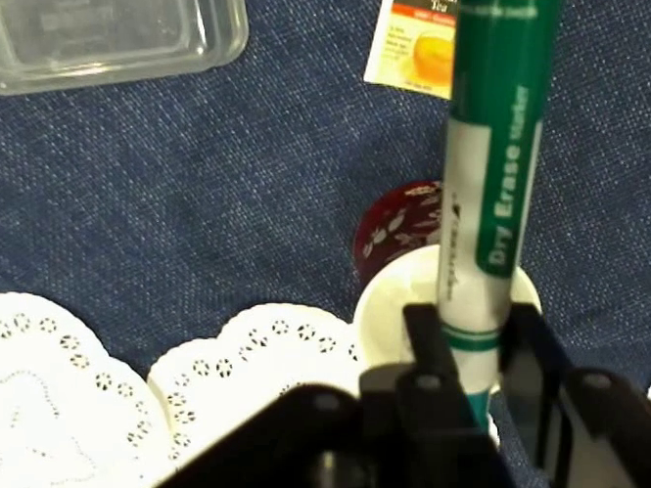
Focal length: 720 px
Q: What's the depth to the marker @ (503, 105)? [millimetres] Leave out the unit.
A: 129
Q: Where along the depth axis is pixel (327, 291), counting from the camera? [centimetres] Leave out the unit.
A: 44
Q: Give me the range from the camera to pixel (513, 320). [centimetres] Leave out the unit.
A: 16
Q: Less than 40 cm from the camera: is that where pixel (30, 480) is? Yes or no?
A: no
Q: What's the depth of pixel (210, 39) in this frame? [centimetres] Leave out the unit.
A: 34
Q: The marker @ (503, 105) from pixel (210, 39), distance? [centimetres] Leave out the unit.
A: 24
